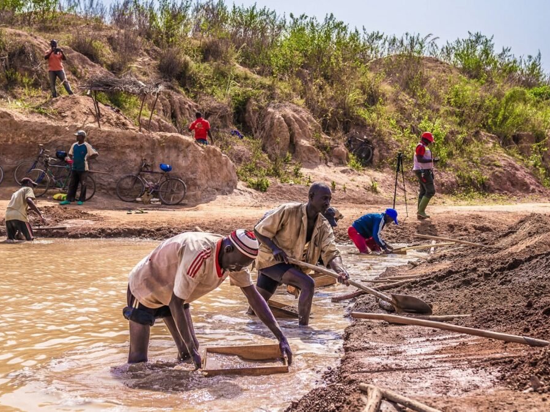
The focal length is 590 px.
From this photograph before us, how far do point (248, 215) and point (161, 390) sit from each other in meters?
8.90

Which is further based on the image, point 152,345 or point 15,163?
point 15,163

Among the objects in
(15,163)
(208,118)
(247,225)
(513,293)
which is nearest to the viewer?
(513,293)

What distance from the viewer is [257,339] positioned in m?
5.21

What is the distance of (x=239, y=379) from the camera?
3.94 meters

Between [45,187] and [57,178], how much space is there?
13.1 inches

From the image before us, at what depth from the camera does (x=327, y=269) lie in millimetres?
5339

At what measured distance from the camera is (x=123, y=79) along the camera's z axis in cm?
1542

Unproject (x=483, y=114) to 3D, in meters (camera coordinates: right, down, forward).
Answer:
(8.06, -3.55, 23.11)

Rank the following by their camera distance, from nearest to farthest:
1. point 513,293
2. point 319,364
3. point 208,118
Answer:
point 319,364
point 513,293
point 208,118

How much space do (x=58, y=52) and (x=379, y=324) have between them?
1346cm

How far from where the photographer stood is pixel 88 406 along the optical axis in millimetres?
3493

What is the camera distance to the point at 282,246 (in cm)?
537

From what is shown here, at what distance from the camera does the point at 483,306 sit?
523 cm

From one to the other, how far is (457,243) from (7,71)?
13.6m

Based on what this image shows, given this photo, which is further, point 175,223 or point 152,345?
point 175,223

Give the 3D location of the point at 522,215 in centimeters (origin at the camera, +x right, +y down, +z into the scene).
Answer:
(546, 22, 1315)

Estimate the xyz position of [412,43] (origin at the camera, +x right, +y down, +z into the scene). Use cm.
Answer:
(607, -722, 2633)

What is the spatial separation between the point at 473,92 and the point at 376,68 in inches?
162

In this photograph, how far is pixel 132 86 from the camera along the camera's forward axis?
15.2m

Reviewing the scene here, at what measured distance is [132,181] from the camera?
14.3 m

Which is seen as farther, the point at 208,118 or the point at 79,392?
the point at 208,118

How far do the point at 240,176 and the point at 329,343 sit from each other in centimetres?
1236
